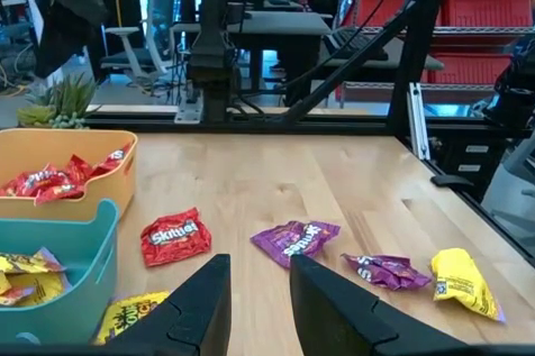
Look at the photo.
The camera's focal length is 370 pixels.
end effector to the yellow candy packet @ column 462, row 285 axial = 196 millimetres.
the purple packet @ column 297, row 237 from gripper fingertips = 315 millimetres.
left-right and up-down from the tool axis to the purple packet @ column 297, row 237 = 60 millimetres right / 121 millimetres down.
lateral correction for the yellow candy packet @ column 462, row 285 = Right.
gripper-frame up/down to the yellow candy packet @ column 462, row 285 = 130 millimetres down.
